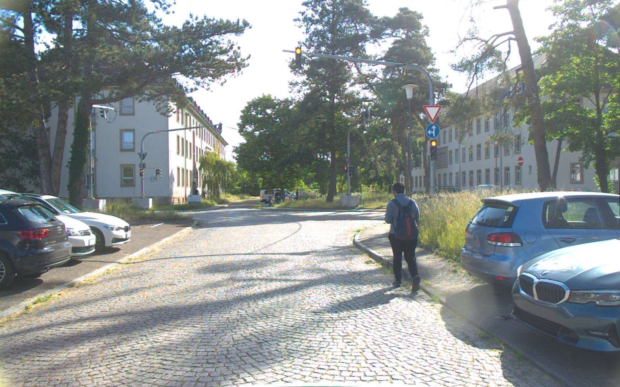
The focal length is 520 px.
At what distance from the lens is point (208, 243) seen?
52.9 ft

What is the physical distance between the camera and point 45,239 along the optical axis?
8684 mm

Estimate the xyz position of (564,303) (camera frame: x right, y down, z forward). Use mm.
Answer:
(2308, 1003, 4827)

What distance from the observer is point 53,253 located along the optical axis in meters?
8.65

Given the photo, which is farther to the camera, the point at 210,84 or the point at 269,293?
the point at 210,84

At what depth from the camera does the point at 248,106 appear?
64.0 metres

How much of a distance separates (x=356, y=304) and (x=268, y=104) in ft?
191

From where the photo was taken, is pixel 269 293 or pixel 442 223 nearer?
pixel 269 293

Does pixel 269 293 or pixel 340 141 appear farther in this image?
pixel 340 141

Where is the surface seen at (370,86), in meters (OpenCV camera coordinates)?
(4.79, -8.51, 44.75)

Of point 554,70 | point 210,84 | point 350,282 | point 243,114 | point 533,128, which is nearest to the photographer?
point 350,282

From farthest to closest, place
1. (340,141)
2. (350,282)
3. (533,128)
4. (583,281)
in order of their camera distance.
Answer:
(340,141) > (533,128) > (350,282) > (583,281)

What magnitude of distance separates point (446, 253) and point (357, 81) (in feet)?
120

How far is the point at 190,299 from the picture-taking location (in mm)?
7625

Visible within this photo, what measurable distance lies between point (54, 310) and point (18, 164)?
44191 mm

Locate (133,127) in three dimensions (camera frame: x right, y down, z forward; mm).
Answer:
(-18759, -6144, 53738)

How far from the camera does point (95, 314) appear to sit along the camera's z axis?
6.95 m

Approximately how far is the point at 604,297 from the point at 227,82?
95.4 feet

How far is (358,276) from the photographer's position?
9.72 m

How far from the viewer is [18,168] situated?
45.6m

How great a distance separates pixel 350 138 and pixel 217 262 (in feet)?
118

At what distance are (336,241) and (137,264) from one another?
666 cm

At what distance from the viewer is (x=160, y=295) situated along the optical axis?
8009mm
